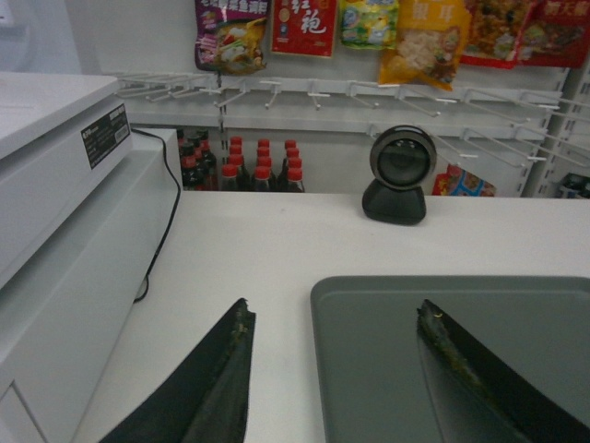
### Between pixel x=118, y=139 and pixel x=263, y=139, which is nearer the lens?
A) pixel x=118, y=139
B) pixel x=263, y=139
A) pixel x=118, y=139

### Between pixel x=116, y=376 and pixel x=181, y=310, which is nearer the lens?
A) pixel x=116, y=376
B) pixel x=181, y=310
A) pixel x=116, y=376

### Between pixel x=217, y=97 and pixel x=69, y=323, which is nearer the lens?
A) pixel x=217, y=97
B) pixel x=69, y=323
B) pixel x=69, y=323

